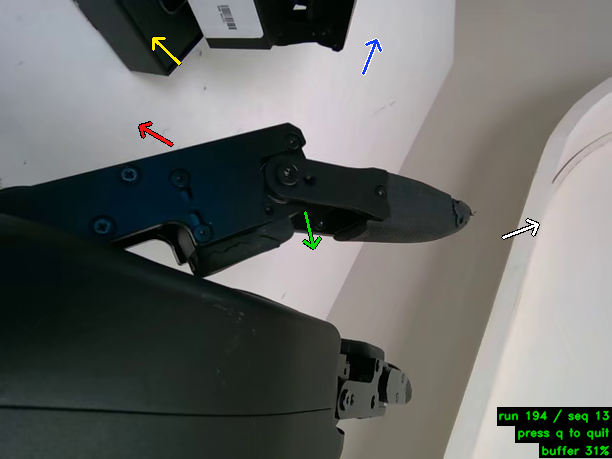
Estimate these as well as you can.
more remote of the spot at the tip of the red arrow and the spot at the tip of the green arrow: the spot at the tip of the green arrow
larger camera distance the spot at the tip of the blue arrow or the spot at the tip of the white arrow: the spot at the tip of the white arrow
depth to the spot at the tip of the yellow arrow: 8.1in
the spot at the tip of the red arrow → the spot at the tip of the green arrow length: 14.1in
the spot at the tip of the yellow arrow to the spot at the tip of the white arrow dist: 27.7in
